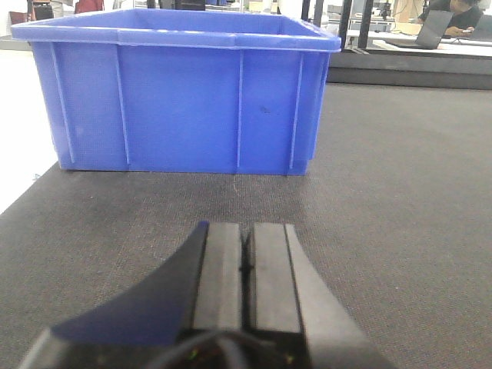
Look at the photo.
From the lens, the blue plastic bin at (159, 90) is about 16.9 in away.
